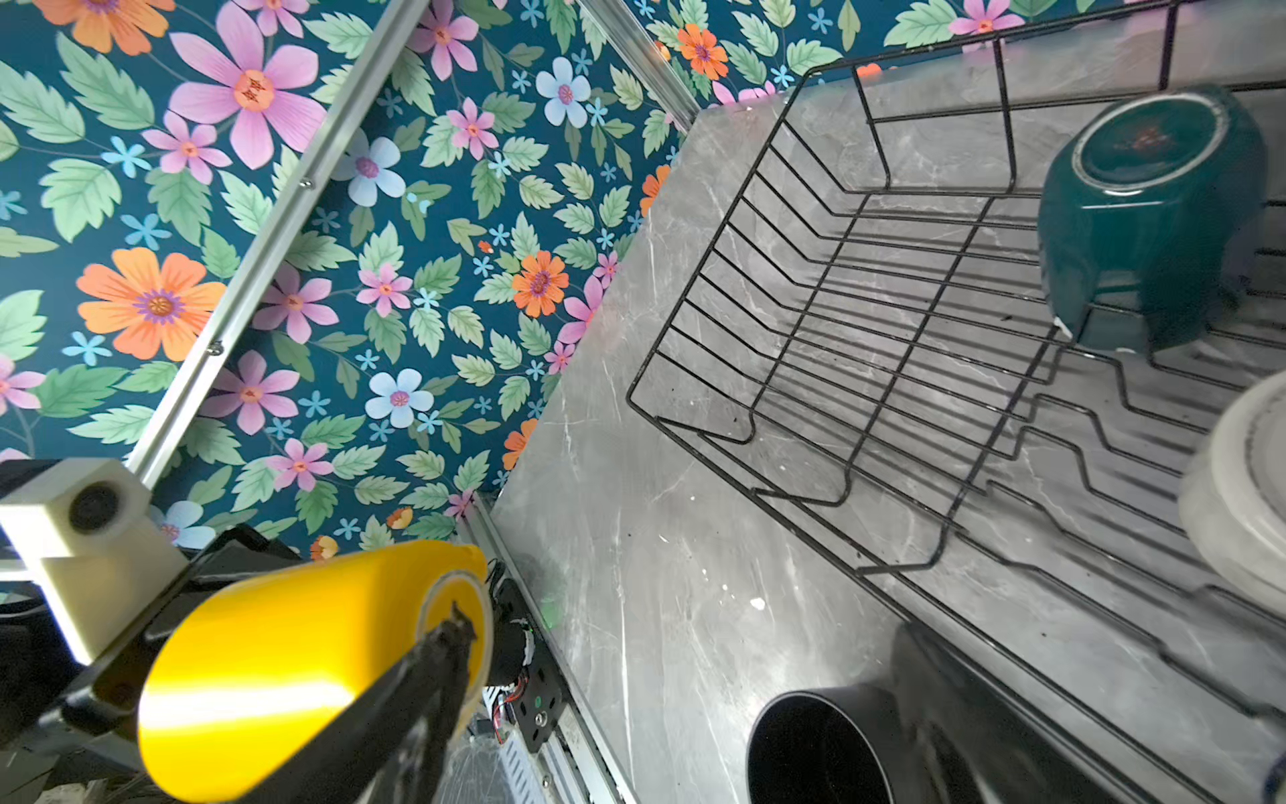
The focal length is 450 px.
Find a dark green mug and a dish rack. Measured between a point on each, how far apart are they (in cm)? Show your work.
Dark green mug: at (1149, 219), depth: about 19.3 cm
Dish rack: at (864, 370), depth: about 39.5 cm
Offset in the image plane: about 6.5 cm
Depth offset = 39.5 - 19.3 = 20.2 cm
Total distance = sqrt(offset in the image plane^2 + depth offset^2) = sqrt(6.5^2 + 20.2^2) = 21.2 cm
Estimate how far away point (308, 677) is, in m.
0.154
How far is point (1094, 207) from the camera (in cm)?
20.3
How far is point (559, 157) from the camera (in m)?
0.728
